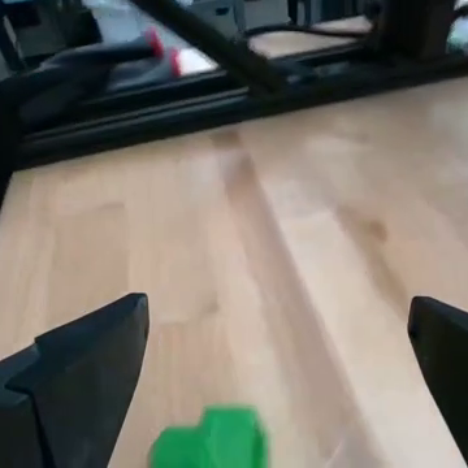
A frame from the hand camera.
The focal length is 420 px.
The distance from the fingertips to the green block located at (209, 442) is 68 millimeters.
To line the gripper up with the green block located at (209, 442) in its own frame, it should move 22 millimeters to the left and 63 millimeters down.
